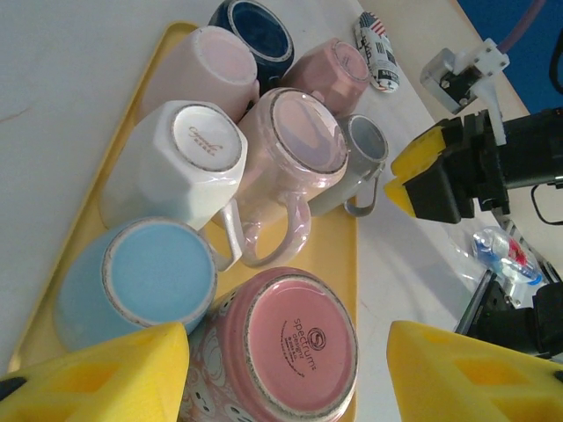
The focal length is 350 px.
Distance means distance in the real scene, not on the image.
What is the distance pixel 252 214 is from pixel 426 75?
0.568ft

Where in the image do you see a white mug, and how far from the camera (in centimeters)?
(198,145), 20.5 centimeters

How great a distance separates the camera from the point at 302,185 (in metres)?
0.244

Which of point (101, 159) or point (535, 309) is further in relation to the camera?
point (535, 309)

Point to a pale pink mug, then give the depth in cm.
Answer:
(303,131), 25.3 cm

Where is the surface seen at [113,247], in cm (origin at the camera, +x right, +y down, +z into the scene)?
(-8.0, 1.8, 16.3)

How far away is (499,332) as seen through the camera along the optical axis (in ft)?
1.511

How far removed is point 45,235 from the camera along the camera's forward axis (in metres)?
0.238

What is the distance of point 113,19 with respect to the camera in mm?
336

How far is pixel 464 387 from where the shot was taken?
6.0cm

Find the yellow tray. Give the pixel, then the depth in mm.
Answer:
[345,255], 392 mm

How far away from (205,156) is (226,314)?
0.091m

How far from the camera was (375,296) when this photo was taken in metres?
0.400

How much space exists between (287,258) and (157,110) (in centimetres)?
13.1

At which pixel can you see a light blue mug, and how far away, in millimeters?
[157,278], 168 millimeters

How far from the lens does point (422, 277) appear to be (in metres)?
0.465

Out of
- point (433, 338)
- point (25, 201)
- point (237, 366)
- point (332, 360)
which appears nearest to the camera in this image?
point (433, 338)

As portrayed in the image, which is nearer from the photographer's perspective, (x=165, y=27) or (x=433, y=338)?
(x=433, y=338)

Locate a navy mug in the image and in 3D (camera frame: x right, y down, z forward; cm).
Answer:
[256,26], at (-2.4, -17.3, 32.4)

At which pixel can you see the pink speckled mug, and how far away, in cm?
[290, 347], 18.1 cm

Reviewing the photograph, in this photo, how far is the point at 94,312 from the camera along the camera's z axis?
0.165 metres

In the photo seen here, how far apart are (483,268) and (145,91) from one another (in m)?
0.561

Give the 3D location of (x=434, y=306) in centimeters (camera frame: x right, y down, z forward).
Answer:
(20.2, 12.7, 45.6)
